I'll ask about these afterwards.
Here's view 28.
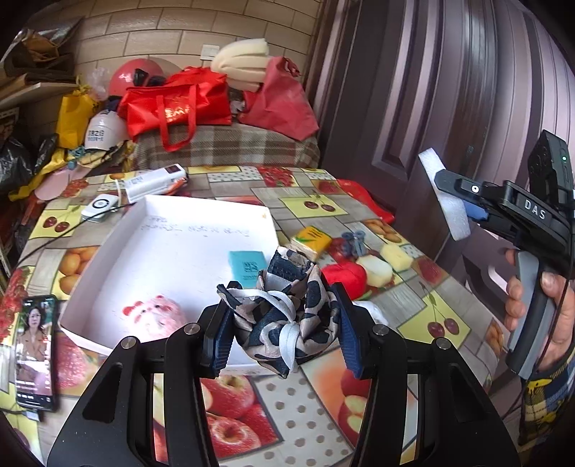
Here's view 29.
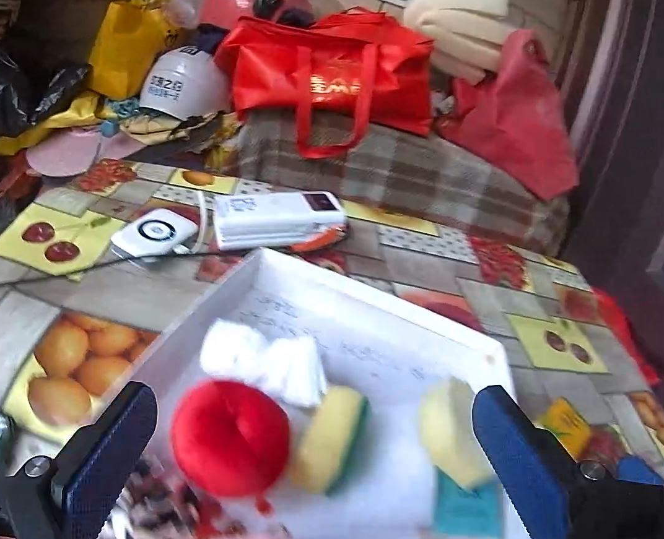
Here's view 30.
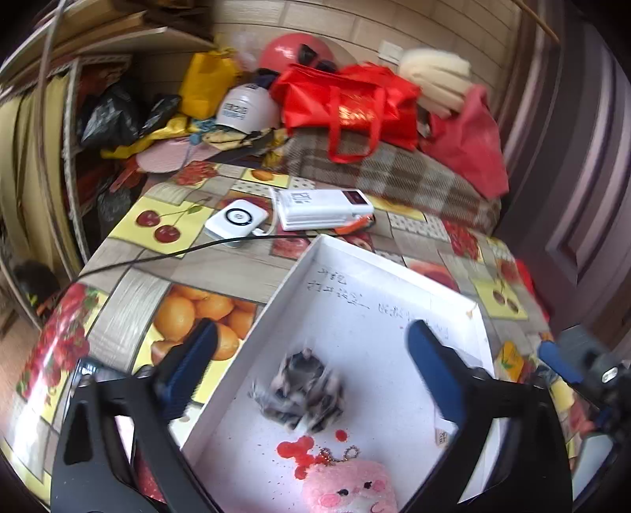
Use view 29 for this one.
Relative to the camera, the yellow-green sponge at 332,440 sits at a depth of 18.8 cm.
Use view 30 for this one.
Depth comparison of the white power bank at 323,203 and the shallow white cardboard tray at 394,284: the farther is the white power bank.
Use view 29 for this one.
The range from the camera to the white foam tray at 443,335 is 33.2 cm.
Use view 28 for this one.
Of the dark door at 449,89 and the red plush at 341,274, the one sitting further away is the dark door.
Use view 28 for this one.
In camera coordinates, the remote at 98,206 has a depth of 32.8 cm.
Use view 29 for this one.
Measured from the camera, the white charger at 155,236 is 35.6 cm away.
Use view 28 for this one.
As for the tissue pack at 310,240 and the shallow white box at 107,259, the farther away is the tissue pack.
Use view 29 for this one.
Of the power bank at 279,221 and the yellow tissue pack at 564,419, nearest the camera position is the yellow tissue pack.
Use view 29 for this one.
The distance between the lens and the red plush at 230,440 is 16.3 cm.
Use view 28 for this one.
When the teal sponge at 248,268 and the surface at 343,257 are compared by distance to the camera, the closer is the teal sponge at 248,268.
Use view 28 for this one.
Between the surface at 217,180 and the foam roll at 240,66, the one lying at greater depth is the foam roll at 240,66.
